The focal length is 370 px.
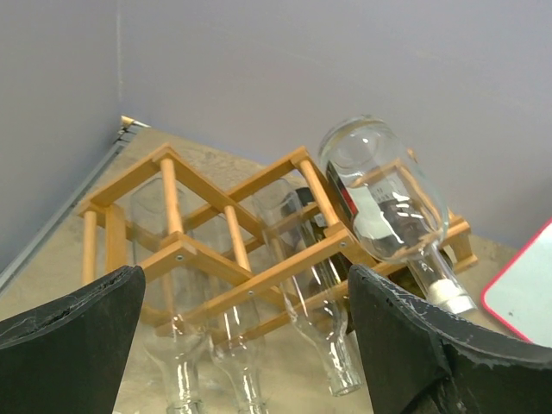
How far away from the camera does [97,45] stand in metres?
0.590

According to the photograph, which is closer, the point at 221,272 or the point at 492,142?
the point at 221,272

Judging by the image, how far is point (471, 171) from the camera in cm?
69.6

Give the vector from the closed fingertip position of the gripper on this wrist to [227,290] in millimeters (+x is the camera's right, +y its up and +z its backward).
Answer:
(-38, -59, -230)

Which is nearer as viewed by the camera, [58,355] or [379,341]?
[58,355]

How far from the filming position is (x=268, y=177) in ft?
1.418

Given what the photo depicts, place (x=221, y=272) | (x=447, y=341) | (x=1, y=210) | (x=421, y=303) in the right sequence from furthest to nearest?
(x=1, y=210) > (x=221, y=272) > (x=421, y=303) > (x=447, y=341)

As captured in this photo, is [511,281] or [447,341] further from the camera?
[511,281]

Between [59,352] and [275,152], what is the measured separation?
685mm

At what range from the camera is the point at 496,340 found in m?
0.077

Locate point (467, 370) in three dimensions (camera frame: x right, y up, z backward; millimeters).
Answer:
(34, -29, -66)

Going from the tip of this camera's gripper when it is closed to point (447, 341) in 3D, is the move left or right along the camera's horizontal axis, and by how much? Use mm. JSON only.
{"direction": "right", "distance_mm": 47}

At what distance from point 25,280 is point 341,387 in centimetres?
42.2

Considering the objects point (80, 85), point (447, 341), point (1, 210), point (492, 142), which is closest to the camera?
point (447, 341)

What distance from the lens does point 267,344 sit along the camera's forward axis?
505 mm

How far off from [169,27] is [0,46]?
0.937 ft

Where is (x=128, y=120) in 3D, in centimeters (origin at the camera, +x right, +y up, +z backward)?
(-30.8, 18.1, -76.4)

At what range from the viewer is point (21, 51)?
431 millimetres

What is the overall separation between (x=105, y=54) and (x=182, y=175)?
389 millimetres

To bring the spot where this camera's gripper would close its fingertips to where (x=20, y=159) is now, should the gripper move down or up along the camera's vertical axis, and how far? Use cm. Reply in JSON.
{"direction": "up", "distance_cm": 9.1}

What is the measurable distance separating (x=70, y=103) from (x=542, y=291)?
802mm

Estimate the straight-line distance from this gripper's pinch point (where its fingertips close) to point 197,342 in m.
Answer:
0.224

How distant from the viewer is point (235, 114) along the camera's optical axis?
2.334ft

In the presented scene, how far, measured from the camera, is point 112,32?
0.621m

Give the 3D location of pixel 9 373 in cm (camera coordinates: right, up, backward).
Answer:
(-5.0, -3.1, -6.6)

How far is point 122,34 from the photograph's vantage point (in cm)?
64.5

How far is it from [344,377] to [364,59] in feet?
1.563
